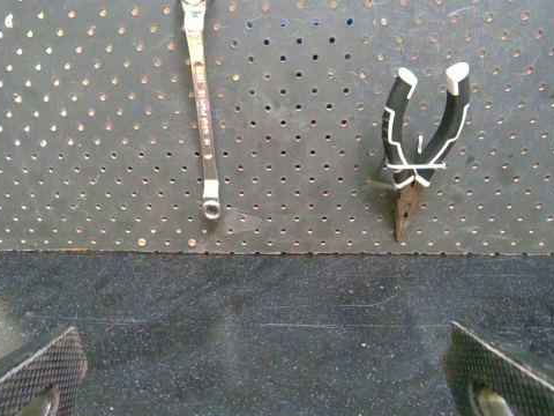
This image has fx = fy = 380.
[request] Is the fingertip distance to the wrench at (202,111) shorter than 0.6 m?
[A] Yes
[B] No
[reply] A
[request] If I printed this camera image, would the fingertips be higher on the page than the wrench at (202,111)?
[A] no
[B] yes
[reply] A
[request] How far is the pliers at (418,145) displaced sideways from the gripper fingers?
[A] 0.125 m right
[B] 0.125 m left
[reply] A
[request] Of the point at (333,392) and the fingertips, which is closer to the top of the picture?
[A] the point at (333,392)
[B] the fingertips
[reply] B
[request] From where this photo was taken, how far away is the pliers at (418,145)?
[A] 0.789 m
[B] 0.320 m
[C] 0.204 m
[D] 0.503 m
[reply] B
